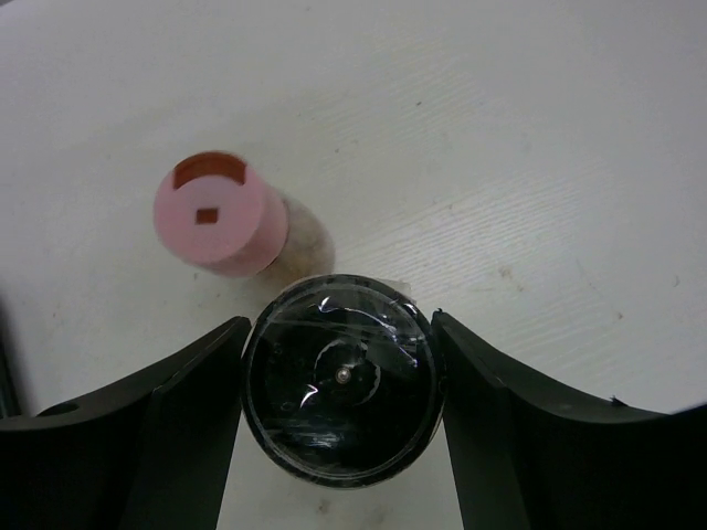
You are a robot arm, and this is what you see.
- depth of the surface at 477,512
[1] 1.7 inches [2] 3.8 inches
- [2]
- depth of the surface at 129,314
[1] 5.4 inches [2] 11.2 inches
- [2]
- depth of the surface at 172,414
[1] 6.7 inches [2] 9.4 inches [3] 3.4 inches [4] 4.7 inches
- [3]
